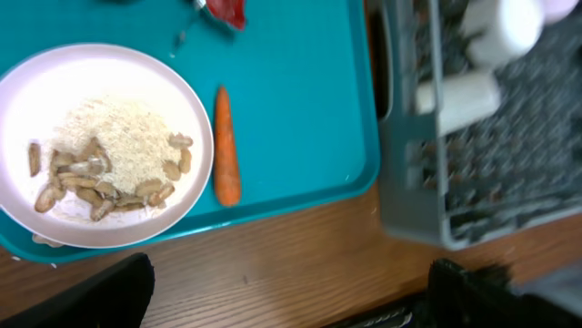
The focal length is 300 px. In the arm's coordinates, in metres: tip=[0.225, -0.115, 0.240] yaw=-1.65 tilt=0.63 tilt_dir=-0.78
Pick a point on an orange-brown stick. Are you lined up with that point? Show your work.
Orange-brown stick: pixel (227, 176)
Spot straight below the gripper: (195, 199)
Gap right in the picture ≈ 0.032 m
Gap up in the picture ≈ 0.025 m
Picture right, in the arm's axes = (cos(yaw), sin(yaw)) = (cos(-1.65), sin(-1.65)) = (-0.079, -0.997)
Picture up, in the arm's axes = (-sin(yaw), cos(yaw)) = (0.997, -0.079)
Move = gap right × picture right + gap up × picture up = 0.032 × (-0.079, -0.997) + 0.025 × (0.997, -0.079) = (0.022, -0.034) m
Target = tip + move = (0.225, -0.115) + (0.022, -0.034) = (0.247, -0.149) m
Length of the move = √(0.022² + (-0.034)²) = 0.040 m
Lined up (within 0.02 m)? 0.040 ≥ 0.02, so no
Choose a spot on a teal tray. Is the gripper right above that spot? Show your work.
Teal tray: pixel (289, 65)
Spot straight below the gripper: (195, 199)
Gap right in the picture ≈ 0.113 m
Gap up in the picture ≈ 0.162 m
Picture right, in the arm's axes = (cos(yaw), sin(yaw)) = (cos(-1.65), sin(-1.65)) = (-0.079, -0.997)
Picture up, in the arm's axes = (-sin(yaw), cos(yaw)) = (0.997, -0.079)
Move = gap right × picture right + gap up × picture up = 0.113 × (-0.079, -0.997) + 0.162 × (0.997, -0.079) = (0.153, -0.125) m
Target = tip + move = (0.225, -0.115) + (0.153, -0.125) = (0.378, -0.240) m
Length of the move = √(0.153² + (-0.125)²) = 0.198 m
Lined up (within 0.02 m)? 0.198 ≥ 0.02, so no
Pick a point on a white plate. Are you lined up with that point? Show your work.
White plate: pixel (79, 72)
Spot straight below the gripper: (195, 199)
Gap right in the picture ≈ -0.103 m
Gap up in the picture ≈ 0.119 m
Picture right, in the arm's axes = (cos(yaw), sin(yaw)) = (cos(-1.65), sin(-1.65)) = (-0.079, -0.997)
Picture up, in the arm's axes = (-sin(yaw), cos(yaw)) = (0.997, -0.079)
Move = gap right × picture right + gap up × picture up = -0.103 × (-0.079, -0.997) + 0.119 × (0.997, -0.079) = (0.127, 0.093) m
Target = tip + move = (0.225, -0.115) + (0.127, 0.093) = (0.352, -0.022) m
Length of the move = √(0.127² + 0.093²) = 0.157 m
Lined up (within 0.02 m)? 0.157 ≥ 0.02, so no
